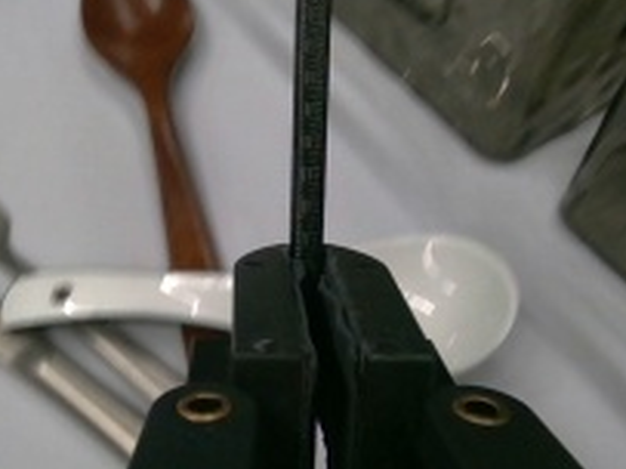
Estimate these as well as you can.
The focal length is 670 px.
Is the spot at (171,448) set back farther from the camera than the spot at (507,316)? No.
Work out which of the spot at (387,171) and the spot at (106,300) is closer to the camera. The spot at (106,300).
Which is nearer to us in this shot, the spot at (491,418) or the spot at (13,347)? The spot at (491,418).
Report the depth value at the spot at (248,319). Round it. 8 centimetres.
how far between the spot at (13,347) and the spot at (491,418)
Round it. 14 centimetres.
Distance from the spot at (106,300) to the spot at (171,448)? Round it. 11 centimetres.
